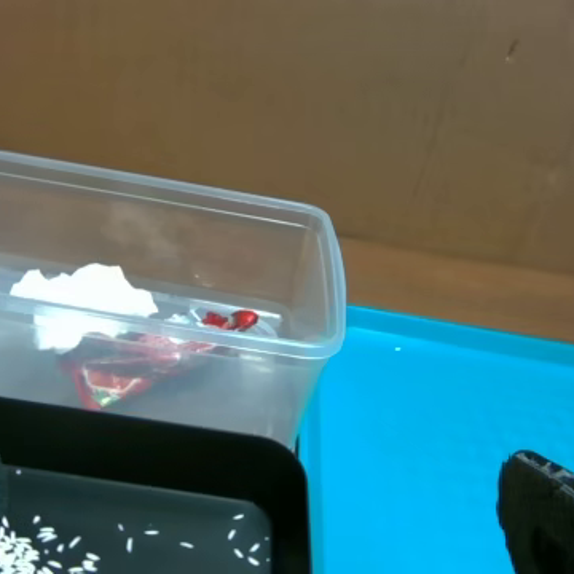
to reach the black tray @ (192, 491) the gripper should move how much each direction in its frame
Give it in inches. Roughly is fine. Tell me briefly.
Roughly 1 inch left, 6 inches down and 5 inches forward.
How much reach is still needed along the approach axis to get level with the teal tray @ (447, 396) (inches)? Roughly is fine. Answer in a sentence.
The teal tray @ (447, 396) is 10 inches ahead.
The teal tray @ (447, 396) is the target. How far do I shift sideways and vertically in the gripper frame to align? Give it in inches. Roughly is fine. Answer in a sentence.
To line the gripper up with the teal tray @ (447, 396) in its own frame, it should move 6 inches right and 7 inches down.
